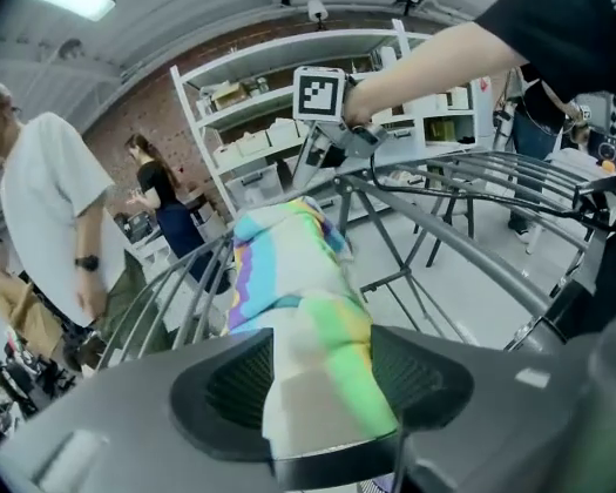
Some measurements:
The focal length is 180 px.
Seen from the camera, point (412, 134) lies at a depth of 52.7 in.
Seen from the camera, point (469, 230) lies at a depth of 34.9 in.
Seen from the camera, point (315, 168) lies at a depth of 11.0 in.
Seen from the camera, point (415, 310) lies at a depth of 36.4 in.
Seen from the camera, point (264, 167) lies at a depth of 49.6 in.
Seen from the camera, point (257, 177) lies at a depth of 50.2 in.
